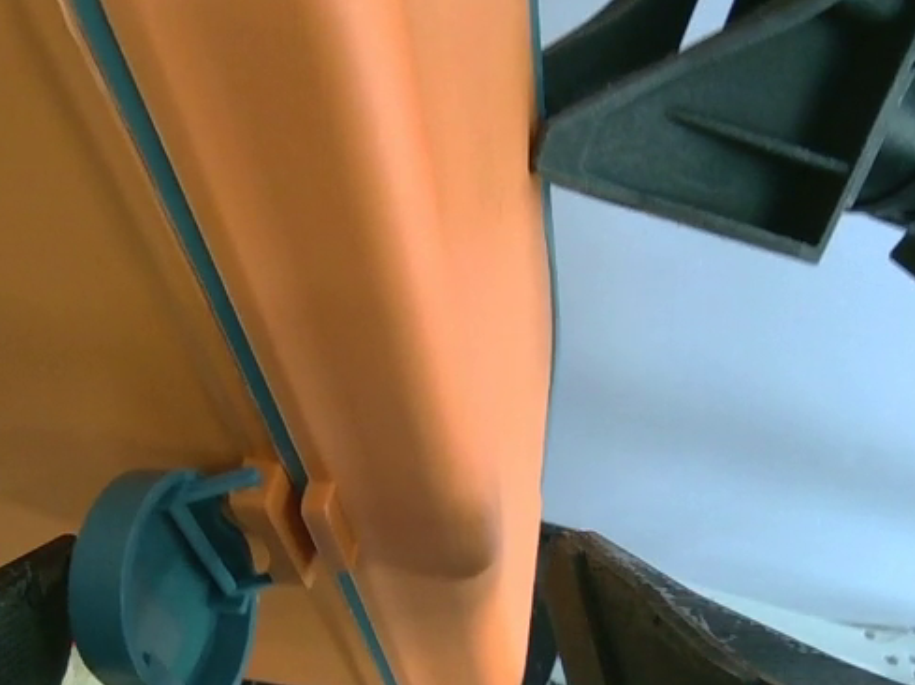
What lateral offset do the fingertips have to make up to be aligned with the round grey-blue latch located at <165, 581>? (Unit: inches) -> 1.0 in to the left.
